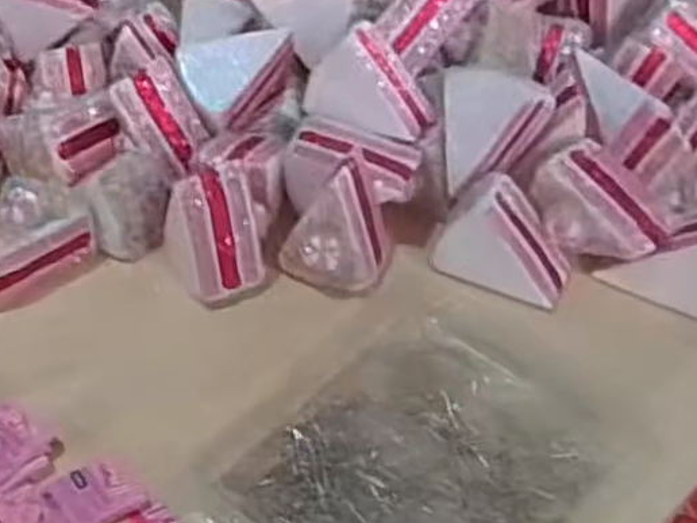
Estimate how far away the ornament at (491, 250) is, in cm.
63.1
